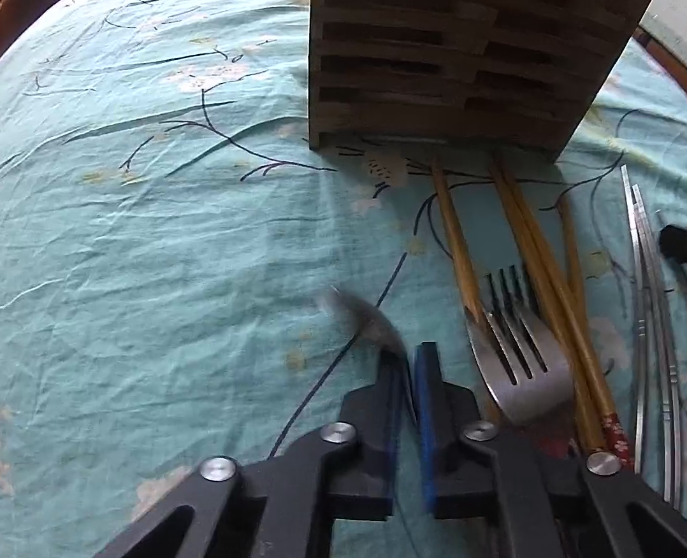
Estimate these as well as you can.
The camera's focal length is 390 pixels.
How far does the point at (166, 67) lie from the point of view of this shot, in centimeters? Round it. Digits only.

21

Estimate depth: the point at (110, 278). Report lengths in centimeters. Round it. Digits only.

14

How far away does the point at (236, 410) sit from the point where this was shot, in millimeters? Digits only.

118

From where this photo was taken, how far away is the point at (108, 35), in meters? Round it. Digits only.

0.23

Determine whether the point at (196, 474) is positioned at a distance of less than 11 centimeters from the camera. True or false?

True.

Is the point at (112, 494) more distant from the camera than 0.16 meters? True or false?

False.

